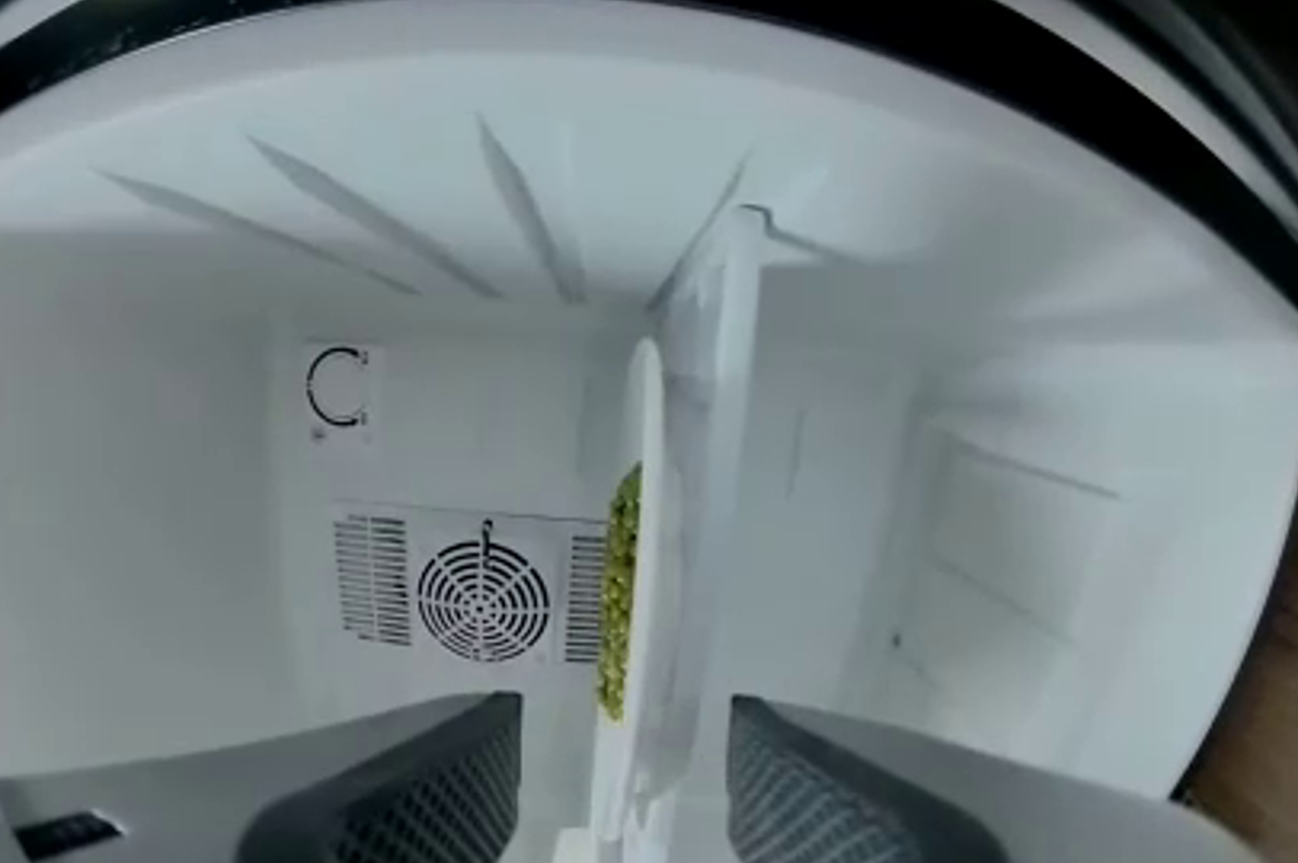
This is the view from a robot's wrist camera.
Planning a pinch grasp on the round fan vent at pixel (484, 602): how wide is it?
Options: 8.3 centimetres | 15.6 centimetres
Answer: 8.3 centimetres
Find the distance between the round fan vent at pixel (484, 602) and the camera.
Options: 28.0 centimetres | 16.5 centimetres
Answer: 28.0 centimetres
